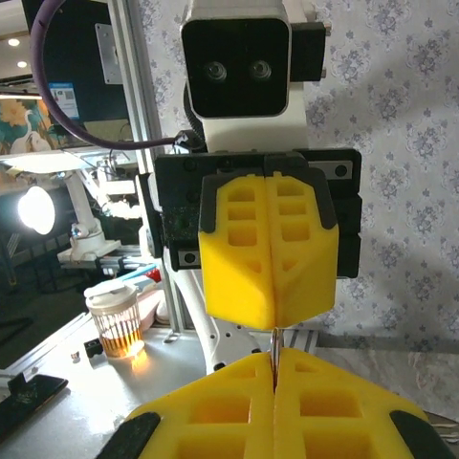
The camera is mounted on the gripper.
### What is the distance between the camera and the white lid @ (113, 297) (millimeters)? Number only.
686

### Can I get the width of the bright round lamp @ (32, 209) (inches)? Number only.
4.4

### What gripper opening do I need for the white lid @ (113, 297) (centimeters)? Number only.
8.9

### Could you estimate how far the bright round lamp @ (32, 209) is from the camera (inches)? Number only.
39.5

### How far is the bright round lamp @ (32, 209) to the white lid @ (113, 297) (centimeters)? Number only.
51.0

